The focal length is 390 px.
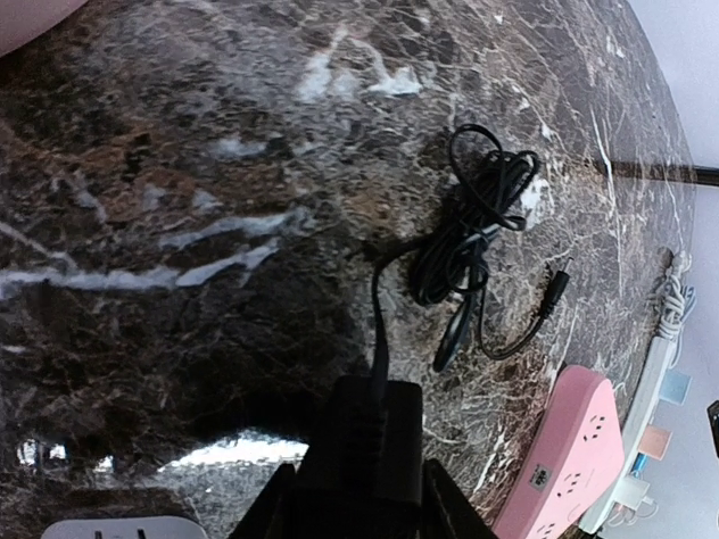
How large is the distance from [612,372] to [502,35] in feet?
1.051

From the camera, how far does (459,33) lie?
0.124 metres

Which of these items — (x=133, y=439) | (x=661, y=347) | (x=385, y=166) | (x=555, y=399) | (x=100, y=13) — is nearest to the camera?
(x=100, y=13)

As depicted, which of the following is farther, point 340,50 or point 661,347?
point 661,347

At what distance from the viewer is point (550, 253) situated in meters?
0.185

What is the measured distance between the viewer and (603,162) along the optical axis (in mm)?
217

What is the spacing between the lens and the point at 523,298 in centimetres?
17.6

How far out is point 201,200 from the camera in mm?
86

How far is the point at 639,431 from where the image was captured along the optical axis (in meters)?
0.403

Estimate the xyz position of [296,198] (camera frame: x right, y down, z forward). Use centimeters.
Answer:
(-1.6, -1.9, 10.0)

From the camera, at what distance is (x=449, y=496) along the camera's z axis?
0.234 ft

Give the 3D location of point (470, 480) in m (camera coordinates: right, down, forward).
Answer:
(0.060, 0.113, 0.184)

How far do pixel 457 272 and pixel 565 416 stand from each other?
14.9 centimetres

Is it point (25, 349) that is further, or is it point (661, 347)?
point (661, 347)

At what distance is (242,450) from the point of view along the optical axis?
0.338 ft

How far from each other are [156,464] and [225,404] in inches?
1.08

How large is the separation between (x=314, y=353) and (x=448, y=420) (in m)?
0.081
